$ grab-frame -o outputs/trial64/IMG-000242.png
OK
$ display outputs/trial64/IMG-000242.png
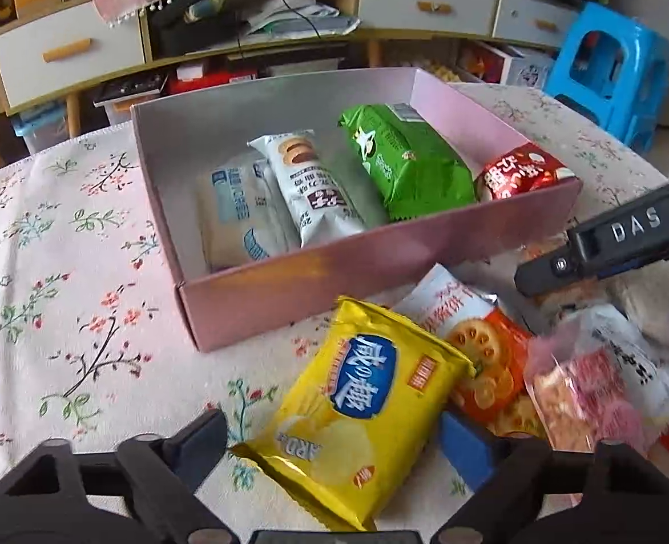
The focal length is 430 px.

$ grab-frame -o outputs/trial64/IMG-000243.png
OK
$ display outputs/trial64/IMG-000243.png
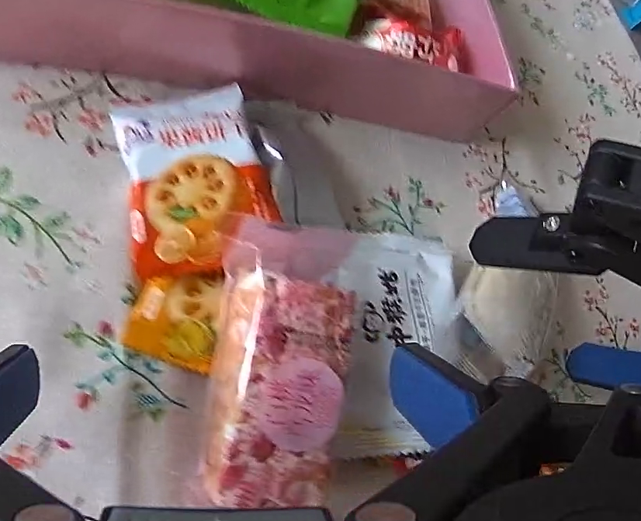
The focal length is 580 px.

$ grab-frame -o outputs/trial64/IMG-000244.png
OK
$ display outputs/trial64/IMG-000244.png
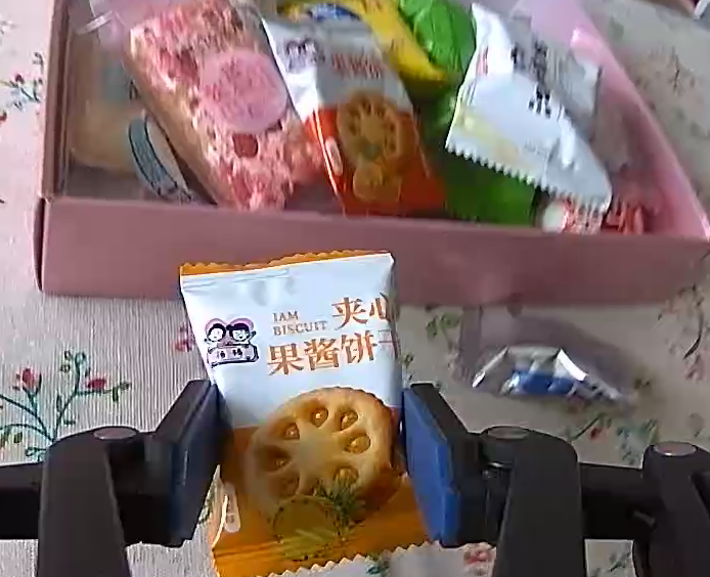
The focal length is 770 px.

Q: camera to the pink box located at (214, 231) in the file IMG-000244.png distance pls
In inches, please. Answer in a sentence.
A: The distance from the camera to the pink box located at (214, 231) in the file IMG-000244.png is 8 in.
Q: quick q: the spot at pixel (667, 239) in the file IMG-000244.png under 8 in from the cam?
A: No.
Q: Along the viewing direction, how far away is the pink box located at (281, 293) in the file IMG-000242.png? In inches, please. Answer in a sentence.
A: The image puts the pink box located at (281, 293) in the file IMG-000242.png at a depth of 7 in.
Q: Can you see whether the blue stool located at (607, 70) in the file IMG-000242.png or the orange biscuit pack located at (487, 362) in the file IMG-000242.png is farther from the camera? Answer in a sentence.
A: Of the blue stool located at (607, 70) in the file IMG-000242.png and the orange biscuit pack located at (487, 362) in the file IMG-000242.png, the camera is farther from the blue stool.
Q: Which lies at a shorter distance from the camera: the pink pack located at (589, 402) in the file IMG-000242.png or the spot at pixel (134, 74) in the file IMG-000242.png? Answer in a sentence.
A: Checking the pink pack located at (589, 402) in the file IMG-000242.png against the spot at pixel (134, 74) in the file IMG-000242.png, the one with less depth is the pink pack located at (589, 402) in the file IMG-000242.png.
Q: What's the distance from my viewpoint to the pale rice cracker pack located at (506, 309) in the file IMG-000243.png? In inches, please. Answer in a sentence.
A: The pale rice cracker pack located at (506, 309) in the file IMG-000243.png appears at a camera distance of 8 in.
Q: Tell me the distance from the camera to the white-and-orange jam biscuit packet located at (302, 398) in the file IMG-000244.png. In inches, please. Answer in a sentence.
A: The white-and-orange jam biscuit packet located at (302, 398) in the file IMG-000244.png appears at a camera distance of 6 in.
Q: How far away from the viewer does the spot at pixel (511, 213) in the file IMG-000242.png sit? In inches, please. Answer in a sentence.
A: The estimated depth of the spot at pixel (511, 213) in the file IMG-000242.png from the camera is 9 in.
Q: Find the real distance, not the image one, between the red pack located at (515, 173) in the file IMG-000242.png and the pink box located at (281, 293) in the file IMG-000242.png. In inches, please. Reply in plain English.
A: Straight-line distance, the red pack located at (515, 173) in the file IMG-000242.png to the pink box located at (281, 293) in the file IMG-000242.png: 6 in.
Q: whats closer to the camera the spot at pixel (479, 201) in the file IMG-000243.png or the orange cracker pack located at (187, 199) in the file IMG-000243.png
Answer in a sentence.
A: From the camera's viewpoint, the closer of the spot at pixel (479, 201) in the file IMG-000243.png and the orange cracker pack located at (187, 199) in the file IMG-000243.png is the orange cracker pack located at (187, 199) in the file IMG-000243.png.
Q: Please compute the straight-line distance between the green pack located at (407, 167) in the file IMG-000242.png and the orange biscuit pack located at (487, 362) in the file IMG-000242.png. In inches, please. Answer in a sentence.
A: The real-world distance between the green pack located at (407, 167) in the file IMG-000242.png and the orange biscuit pack located at (487, 362) in the file IMG-000242.png is approximately 5 in.
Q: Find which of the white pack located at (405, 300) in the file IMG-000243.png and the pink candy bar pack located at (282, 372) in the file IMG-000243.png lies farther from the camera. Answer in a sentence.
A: Seen from the camera, of the white pack located at (405, 300) in the file IMG-000243.png and the pink candy bar pack located at (282, 372) in the file IMG-000243.png the further one is the white pack.
